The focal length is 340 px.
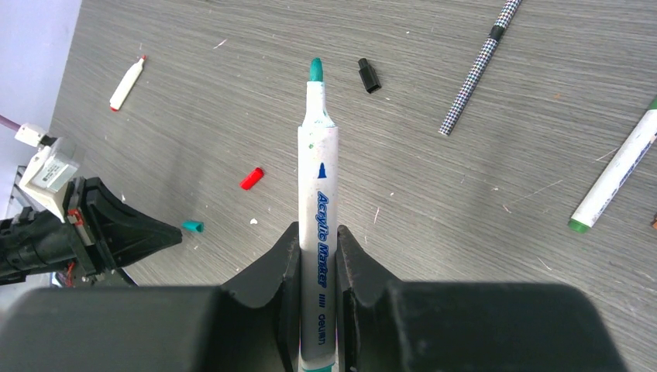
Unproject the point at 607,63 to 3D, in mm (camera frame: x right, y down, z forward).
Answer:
(203, -91, 238)

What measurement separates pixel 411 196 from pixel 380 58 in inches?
5.44

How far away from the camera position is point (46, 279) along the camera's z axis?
0.637m

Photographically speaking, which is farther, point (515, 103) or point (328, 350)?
point (515, 103)

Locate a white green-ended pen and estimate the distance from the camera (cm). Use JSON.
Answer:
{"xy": [616, 173], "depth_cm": 22.6}

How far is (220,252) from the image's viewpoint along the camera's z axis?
0.420 m

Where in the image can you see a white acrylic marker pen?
(318, 179)

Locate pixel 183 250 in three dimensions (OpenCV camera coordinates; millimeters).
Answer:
(-193, 83, 456)

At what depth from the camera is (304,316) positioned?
0.357 ft

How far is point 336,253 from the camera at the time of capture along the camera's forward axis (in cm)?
10.7

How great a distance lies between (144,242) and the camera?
1.324 ft

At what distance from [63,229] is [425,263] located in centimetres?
36.5

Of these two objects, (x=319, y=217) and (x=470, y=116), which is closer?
(x=319, y=217)

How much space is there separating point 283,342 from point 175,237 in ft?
1.298

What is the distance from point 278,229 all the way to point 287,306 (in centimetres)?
30.5

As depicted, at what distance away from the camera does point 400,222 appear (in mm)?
307

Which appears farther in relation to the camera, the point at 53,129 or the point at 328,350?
the point at 53,129

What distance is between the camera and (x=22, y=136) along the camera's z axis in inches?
12.61

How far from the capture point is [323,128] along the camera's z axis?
101mm
